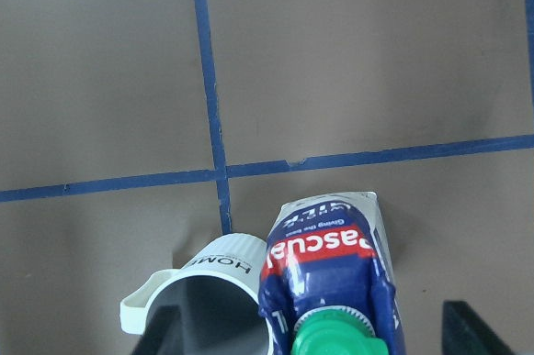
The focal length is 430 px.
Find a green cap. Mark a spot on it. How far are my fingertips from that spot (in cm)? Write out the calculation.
Where the fingertips would meet: at (309, 312), depth ≈ 16.0 cm
Green cap: at (334, 347), depth ≈ 15.1 cm
Forward = object depth - fingertip depth = 15.1 - 16.0 = -0.9 cm
Right of the fingertips ≈ 0.8 cm
Down from the fingertips ≈ 0.9 cm
Straight-line distance = √(forward² + right² + down²) = √((-0.9)² + 0.8² + 0.9²) = 1.5 cm
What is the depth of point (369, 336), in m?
0.156
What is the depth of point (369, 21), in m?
0.322
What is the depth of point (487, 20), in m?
0.310
